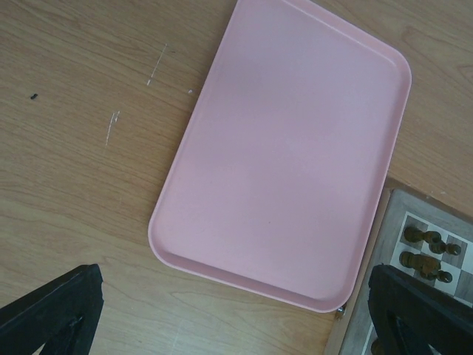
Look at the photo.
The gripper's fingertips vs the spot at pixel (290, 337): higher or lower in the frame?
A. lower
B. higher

B.

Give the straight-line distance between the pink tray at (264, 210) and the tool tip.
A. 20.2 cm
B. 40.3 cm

A.

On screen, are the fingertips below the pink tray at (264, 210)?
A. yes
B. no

A.

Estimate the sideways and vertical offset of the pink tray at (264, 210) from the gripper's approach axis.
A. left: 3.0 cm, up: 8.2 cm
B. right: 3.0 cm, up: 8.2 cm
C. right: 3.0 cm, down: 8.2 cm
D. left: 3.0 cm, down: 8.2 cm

C.

